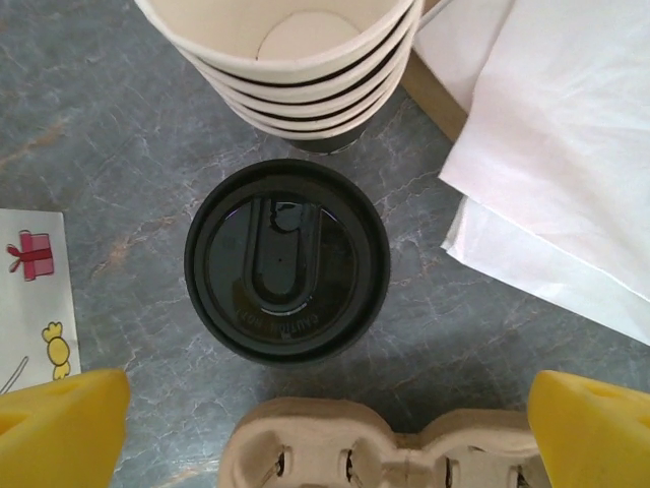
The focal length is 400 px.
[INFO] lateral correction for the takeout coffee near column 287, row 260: Left.
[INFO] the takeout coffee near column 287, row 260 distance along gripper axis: 7 centimetres.
